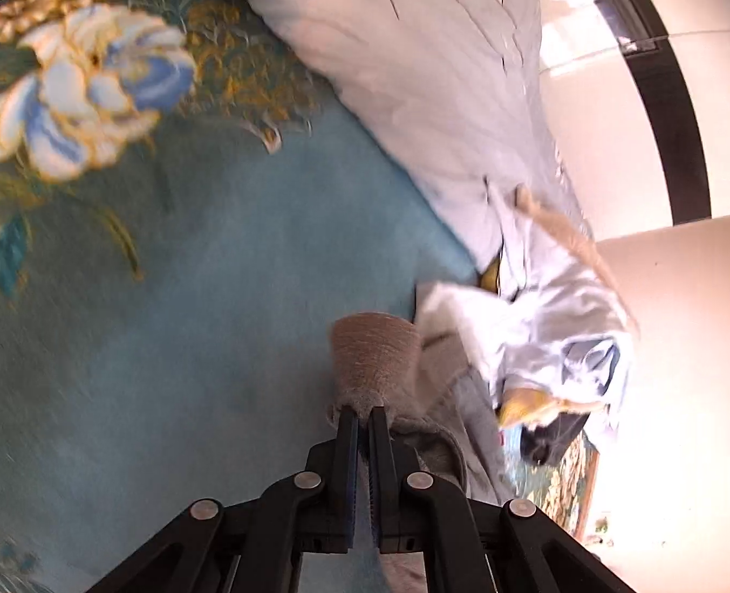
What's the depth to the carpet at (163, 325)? Close to 180 mm.
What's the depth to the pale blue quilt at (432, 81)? Close to 338 mm.
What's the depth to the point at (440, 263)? Close to 411 mm.
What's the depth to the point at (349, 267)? Close to 307 mm.
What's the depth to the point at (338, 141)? Close to 328 mm.
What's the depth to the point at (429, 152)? Close to 376 mm.
